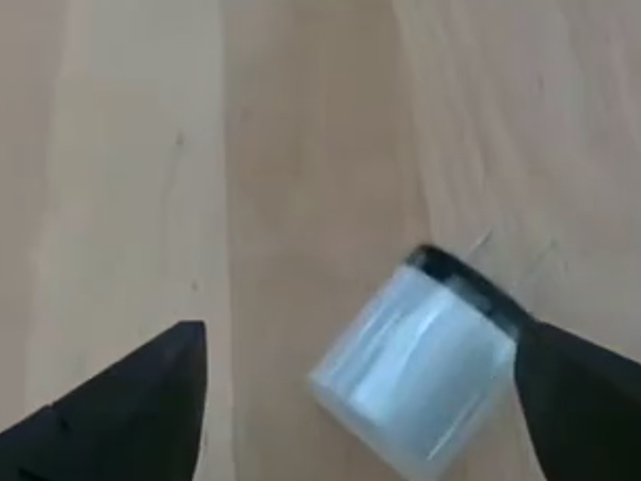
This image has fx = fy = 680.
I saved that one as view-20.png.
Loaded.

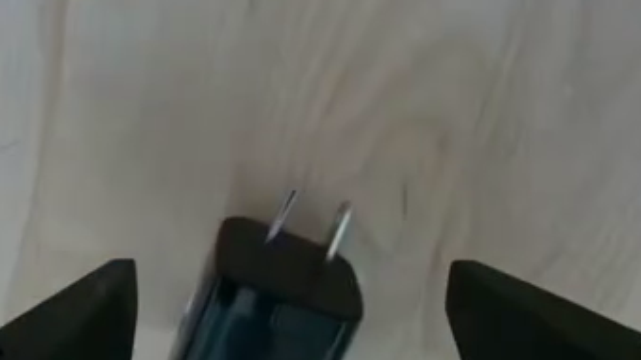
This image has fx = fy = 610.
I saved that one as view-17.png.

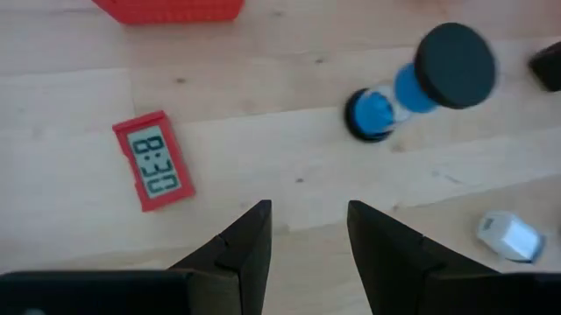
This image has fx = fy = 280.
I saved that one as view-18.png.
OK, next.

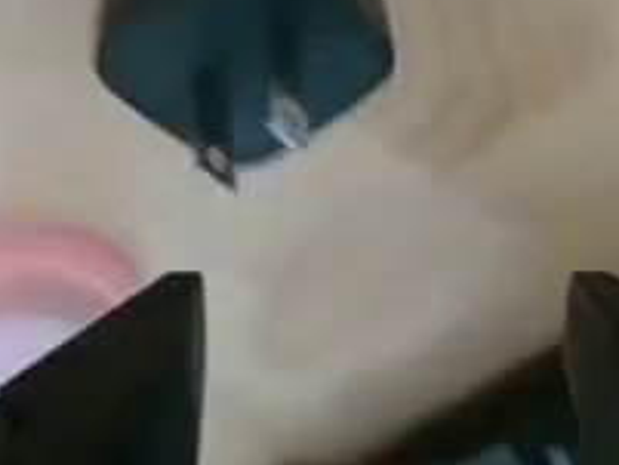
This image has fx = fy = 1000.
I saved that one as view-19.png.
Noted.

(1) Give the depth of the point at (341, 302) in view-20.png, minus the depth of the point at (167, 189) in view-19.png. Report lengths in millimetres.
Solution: -44 mm
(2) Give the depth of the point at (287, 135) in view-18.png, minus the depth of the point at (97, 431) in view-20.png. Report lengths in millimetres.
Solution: 156 mm
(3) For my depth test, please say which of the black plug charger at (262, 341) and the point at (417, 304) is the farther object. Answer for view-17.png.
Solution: the point at (417, 304)
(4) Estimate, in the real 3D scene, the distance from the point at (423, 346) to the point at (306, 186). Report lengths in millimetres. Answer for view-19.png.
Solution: approximately 64 mm
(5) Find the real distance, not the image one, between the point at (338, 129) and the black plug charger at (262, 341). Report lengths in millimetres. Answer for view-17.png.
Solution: approximately 48 mm
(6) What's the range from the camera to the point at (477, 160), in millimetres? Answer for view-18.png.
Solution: approximately 260 mm
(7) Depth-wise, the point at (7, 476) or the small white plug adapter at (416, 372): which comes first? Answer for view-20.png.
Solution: the point at (7, 476)
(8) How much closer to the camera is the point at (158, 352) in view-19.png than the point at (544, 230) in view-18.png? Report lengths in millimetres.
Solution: 181 mm
